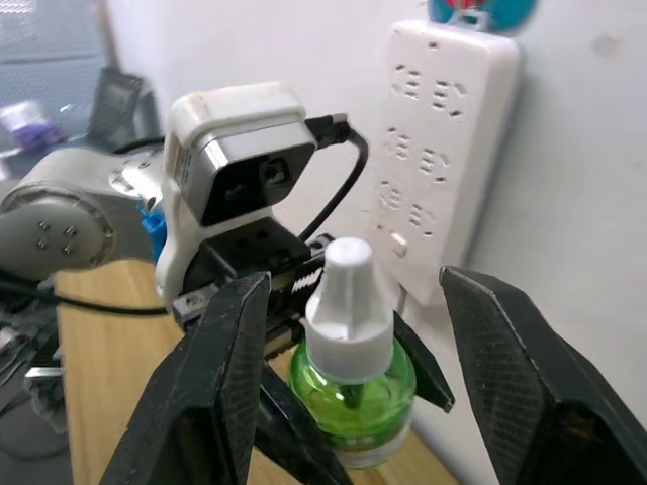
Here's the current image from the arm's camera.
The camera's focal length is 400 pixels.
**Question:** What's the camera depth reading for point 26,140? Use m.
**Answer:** 1.021

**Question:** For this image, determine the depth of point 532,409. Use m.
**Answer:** 0.063

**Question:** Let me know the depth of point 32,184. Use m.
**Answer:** 0.209

